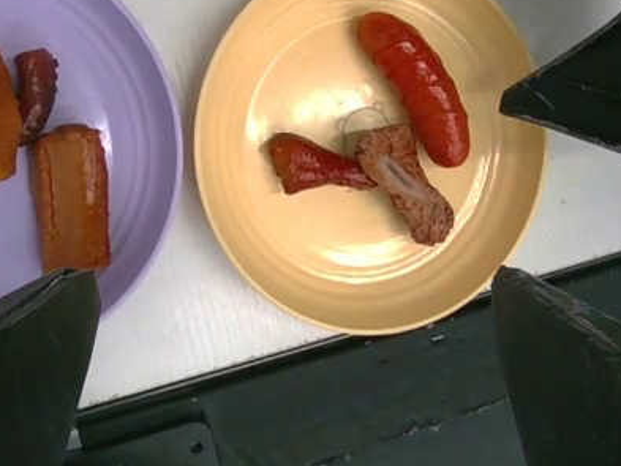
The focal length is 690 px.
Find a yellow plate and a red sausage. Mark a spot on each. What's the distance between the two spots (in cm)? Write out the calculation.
Yellow plate: pixel (319, 245), depth ≈ 37.3 cm
Red sausage: pixel (398, 49), depth ≈ 35.3 cm
Offset in the image plane ≈ 11.0 cm
Depth offset = 37.3 − 35.3 = 2.0 cm
Distance = √(offset in the image plane² + depth offset²) = √(11.0² + 2.0²) = 11.2 cm
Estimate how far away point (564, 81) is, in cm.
33.0
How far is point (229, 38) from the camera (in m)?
0.33
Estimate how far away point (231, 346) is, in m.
0.37
